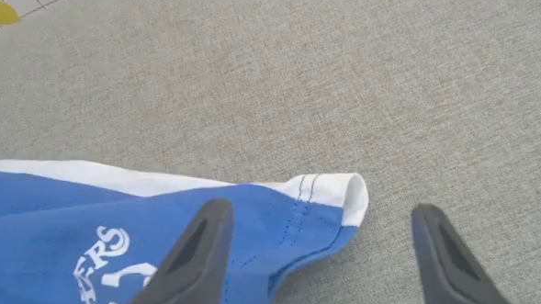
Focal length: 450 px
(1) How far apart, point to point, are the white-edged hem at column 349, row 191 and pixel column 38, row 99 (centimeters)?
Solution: 21.4 centimeters.
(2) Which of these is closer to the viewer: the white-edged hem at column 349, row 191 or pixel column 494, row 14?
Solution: The white-edged hem at column 349, row 191.
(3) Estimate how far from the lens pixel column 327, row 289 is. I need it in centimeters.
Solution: 17.0 centimeters.
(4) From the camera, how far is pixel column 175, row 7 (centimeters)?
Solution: 30.6 centimeters.
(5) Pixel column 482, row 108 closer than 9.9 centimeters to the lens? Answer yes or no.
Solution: No.
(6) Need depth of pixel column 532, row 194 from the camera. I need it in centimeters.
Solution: 16.8 centimeters.
